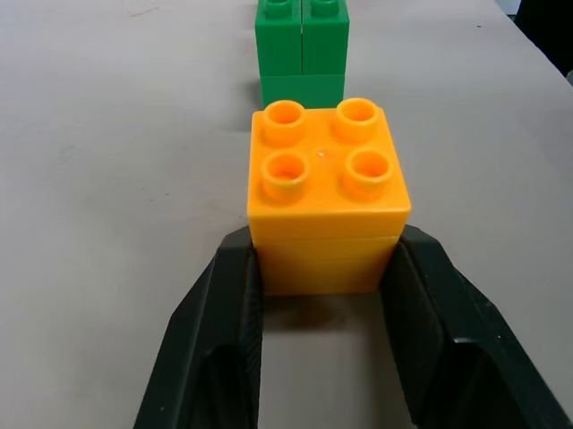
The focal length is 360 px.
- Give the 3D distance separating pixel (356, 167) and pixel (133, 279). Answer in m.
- 0.066 m
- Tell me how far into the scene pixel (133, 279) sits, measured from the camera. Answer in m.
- 0.095 m
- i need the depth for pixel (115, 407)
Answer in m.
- 0.076 m
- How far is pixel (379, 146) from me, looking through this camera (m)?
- 0.080 m
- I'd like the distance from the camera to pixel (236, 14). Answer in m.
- 0.194 m
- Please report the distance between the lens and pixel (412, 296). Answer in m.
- 0.074 m
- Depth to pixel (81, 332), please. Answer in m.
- 0.087 m
